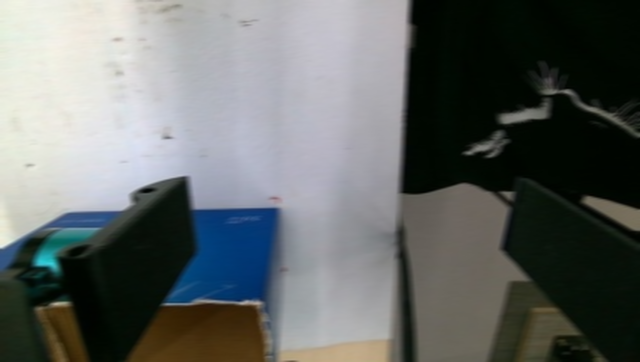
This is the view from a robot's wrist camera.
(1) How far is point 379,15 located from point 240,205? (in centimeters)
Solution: 25.3
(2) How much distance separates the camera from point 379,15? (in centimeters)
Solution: 32.6
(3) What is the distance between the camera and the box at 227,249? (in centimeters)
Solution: 29.8
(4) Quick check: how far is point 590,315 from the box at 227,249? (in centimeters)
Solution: 27.0
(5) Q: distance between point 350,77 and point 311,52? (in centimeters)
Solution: 4.8
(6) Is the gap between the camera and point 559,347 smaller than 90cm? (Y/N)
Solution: N.
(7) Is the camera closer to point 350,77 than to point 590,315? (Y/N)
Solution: N.
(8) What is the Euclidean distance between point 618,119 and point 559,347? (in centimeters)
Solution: 139.8
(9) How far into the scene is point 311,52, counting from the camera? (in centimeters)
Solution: 33.3
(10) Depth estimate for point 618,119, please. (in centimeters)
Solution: 32.9
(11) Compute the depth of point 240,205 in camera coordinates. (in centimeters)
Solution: 38.3
